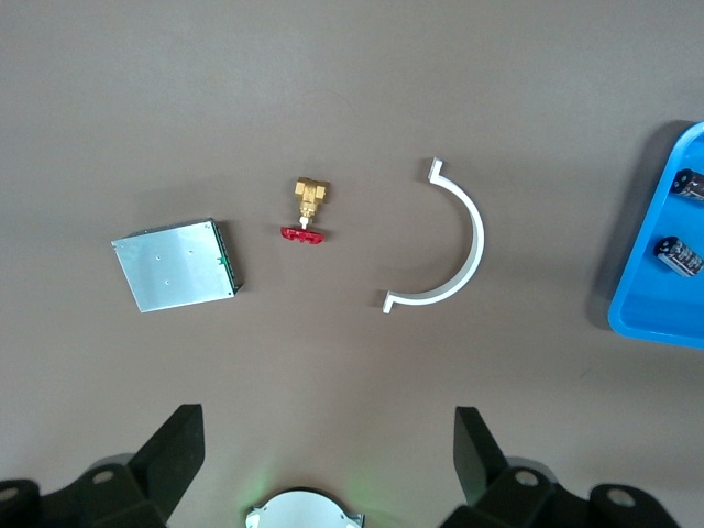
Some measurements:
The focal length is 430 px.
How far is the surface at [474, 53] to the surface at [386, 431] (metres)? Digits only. 0.517
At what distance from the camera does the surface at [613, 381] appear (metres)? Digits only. 0.592
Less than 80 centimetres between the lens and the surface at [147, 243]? Yep
